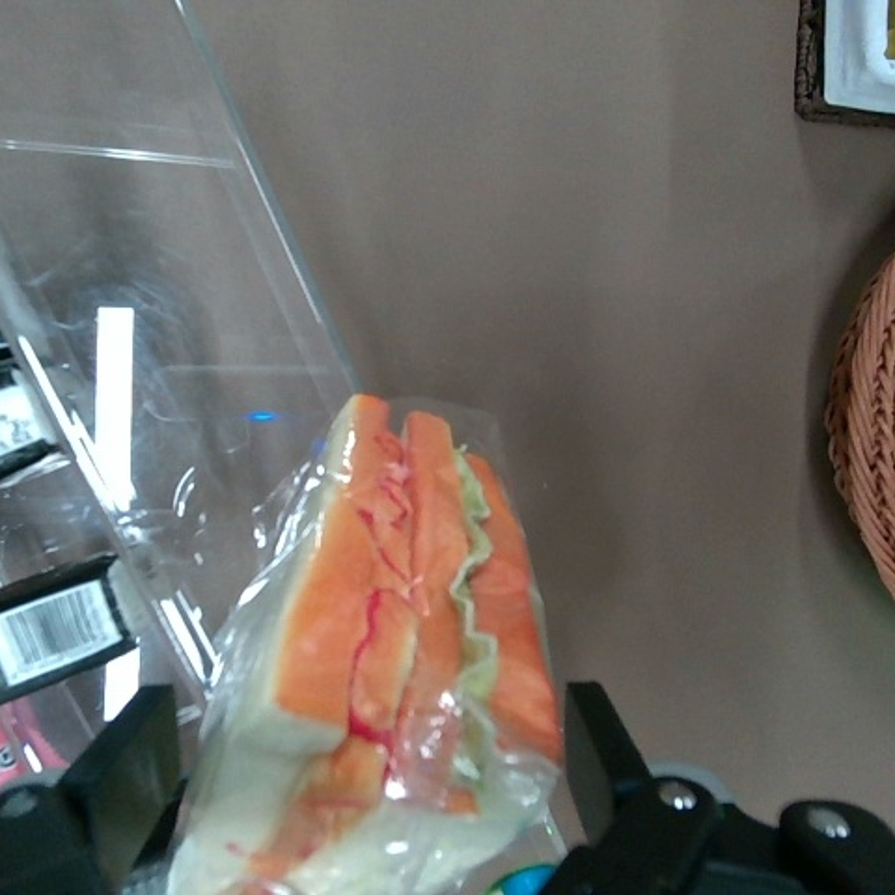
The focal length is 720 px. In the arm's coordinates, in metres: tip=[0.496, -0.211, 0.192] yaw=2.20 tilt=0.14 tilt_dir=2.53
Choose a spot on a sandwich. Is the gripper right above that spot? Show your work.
Sandwich: pixel (405, 653)
Going straight down, the gripper lands at: (377, 695)
Gap right in the image ~ 0.002 m
Gap up in the image ~ 0.025 m
Image right, in the arm's axes = (cos(yaw), sin(yaw)) = (cos(2.20), sin(2.20)) = (-0.589, 0.808)
Image up, in the arm's axes = (-sin(yaw), cos(yaw)) = (-0.808, -0.589)
Move = gap right * image right + gap up * image up = 0.002 * (-0.589, 0.808) + 0.025 * (-0.808, -0.589) = (-0.021, -0.013) m
Goal = tip + move = (0.496, -0.211) + (-0.021, -0.013) = (0.475, -0.224) m
Length of the move = sqrt((-0.021)**2 + (-0.013)**2) = 0.025 m
Lined up (within 0.02 m)? 0.025 >= 0.02, so no
